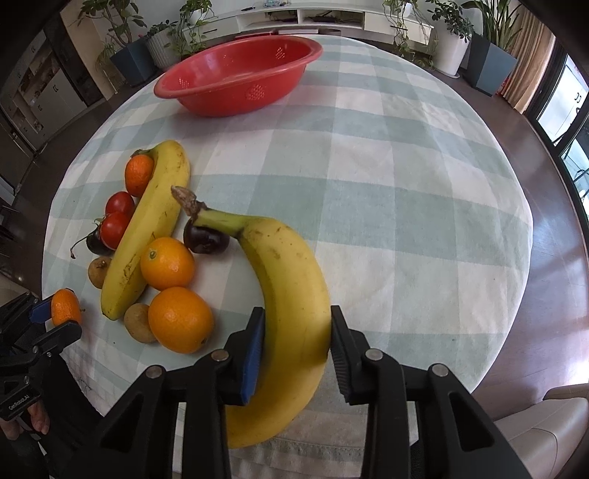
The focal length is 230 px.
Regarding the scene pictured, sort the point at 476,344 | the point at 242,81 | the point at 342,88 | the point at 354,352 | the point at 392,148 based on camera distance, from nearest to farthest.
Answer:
the point at 354,352
the point at 476,344
the point at 242,81
the point at 392,148
the point at 342,88

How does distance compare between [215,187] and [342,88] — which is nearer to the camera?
[215,187]

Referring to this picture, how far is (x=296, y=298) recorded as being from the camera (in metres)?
0.103

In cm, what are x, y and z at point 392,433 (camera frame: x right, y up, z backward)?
(2.6, -4.7, -4.2)

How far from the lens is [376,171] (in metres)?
0.163

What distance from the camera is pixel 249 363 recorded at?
76 mm

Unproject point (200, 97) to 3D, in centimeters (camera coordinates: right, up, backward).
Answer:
(-8.5, 14.2, -15.2)

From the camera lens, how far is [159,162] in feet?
0.479

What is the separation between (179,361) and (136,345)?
1.59 inches

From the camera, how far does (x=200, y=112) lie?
18.7 centimetres

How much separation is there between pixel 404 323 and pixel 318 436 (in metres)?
0.085

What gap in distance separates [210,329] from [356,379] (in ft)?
0.272

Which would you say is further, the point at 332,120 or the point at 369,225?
the point at 332,120

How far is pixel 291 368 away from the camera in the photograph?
0.307 ft

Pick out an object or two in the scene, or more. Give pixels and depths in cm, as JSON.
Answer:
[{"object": "banana", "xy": [291, 295], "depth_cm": 10.3}]

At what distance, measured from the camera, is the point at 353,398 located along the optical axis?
6.4 cm

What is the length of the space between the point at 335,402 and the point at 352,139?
0.661ft

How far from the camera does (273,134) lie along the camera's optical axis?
0.186 m
